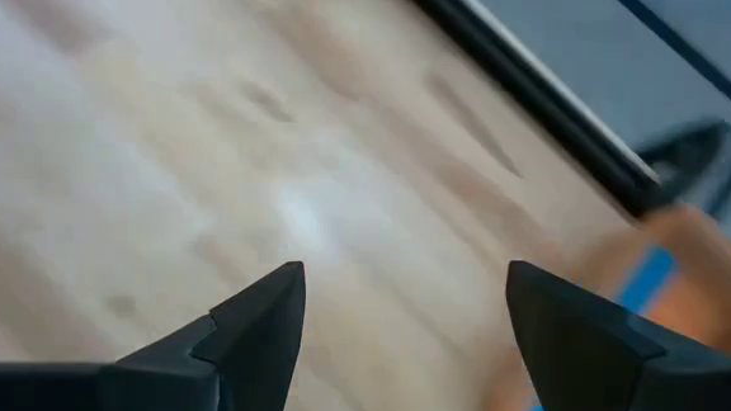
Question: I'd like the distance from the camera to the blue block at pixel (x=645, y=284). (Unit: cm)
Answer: 26.9 cm.

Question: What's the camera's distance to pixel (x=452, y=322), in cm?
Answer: 27.7 cm.

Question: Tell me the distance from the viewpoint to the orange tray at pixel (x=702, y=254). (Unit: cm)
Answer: 28.9 cm.

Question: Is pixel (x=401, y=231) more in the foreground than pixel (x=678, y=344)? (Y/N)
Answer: N.

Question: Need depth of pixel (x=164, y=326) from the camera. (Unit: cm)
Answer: 24.6 cm.

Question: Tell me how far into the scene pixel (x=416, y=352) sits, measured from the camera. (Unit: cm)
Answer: 26.8 cm.

